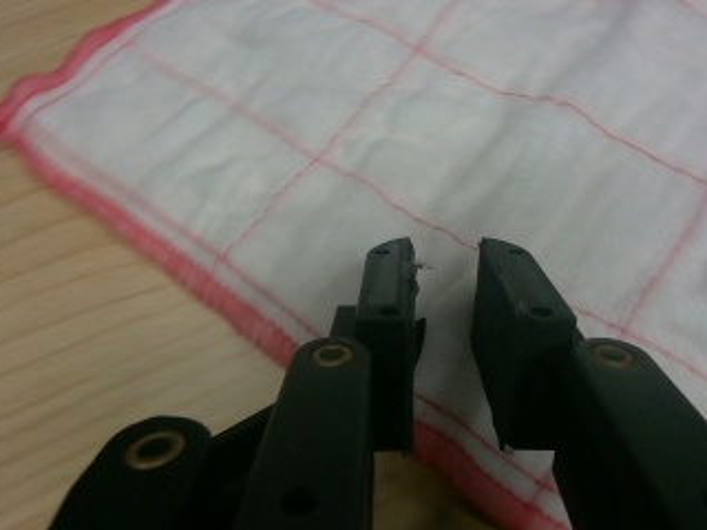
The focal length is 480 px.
Of the spot at (414, 460) and the cloth at (507, 122), which has the smaller depth? The spot at (414, 460).
If you stretched a string from the cloth at (507, 122) straight to the spot at (414, 460), how long would it be? Report lengths in centimetres. No need to be exact. Say it as you would aloud. Nine centimetres.
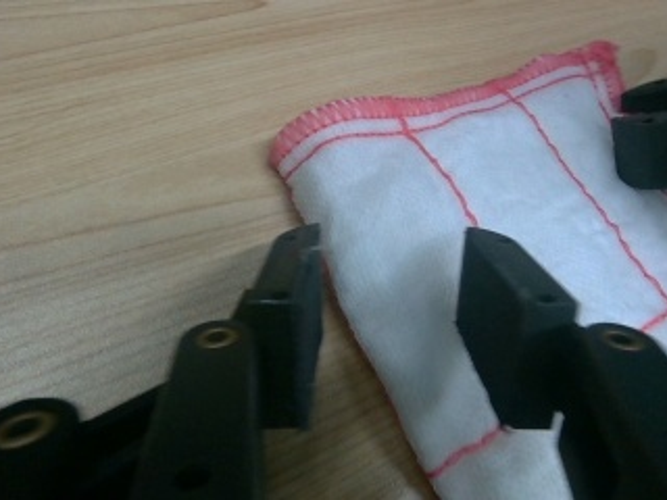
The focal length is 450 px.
Of the spot at (384, 480) and the cloth at (534, 188), which has the smaller depth? The spot at (384, 480).
If you stretched a string from the cloth at (534, 188) straight to the spot at (73, 94), how long would it be? Report lengths in centimetres. No need to be exact. Say it as you would aloud. Thirteen centimetres.
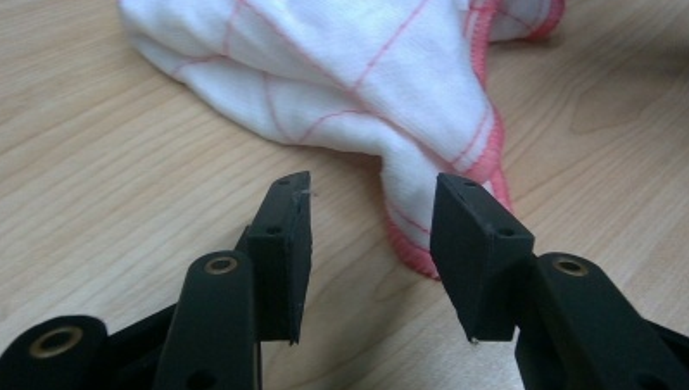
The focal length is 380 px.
If you stretched a string from the spot at (394, 270) straight to the cloth at (335, 62), how long would it be? Report lengths in centimetres. No need to be exact. Say it as you would aloud. Seven centimetres.
